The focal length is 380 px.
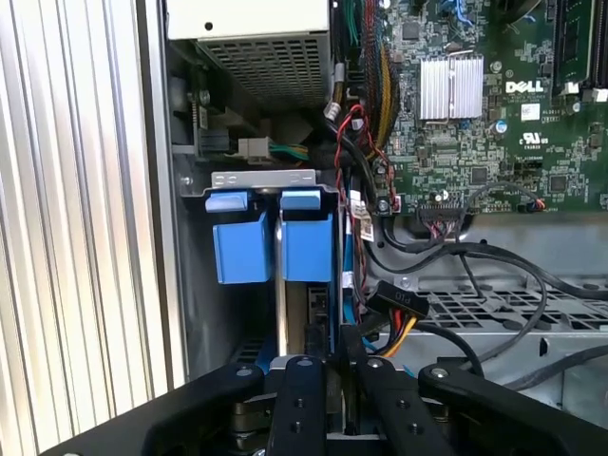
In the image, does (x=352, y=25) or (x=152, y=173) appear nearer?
(x=152, y=173)

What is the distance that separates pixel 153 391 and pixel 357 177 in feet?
0.923

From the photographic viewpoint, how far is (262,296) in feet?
1.022

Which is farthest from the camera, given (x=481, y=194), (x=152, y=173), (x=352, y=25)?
(x=481, y=194)

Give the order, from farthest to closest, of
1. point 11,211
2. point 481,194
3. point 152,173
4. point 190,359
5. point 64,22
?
point 11,211 > point 64,22 > point 481,194 > point 190,359 > point 152,173

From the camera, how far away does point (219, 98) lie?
0.185m

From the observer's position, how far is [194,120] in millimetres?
170

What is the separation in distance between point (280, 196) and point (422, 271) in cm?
18.2

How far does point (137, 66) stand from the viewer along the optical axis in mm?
316

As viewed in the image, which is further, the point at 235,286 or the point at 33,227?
the point at 33,227

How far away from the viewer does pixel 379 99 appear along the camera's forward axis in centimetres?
21.8

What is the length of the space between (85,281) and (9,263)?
7.6 centimetres

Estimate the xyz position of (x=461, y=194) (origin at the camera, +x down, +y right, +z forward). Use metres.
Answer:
(-0.029, 0.119, 0.286)

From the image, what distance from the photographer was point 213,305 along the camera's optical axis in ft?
0.677

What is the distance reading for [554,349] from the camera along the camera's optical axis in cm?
21.4

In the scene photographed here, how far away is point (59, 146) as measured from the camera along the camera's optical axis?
0.329 meters

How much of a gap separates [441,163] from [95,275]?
316 millimetres

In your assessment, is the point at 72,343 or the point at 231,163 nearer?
the point at 231,163

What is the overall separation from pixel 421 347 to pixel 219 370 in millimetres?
147

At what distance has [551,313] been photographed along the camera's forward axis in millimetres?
240

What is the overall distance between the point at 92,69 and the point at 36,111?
64mm

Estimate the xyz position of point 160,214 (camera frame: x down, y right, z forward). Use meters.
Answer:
(-0.007, -0.058, 0.151)

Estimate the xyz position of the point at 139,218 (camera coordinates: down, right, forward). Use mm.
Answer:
(-12, -148, 333)
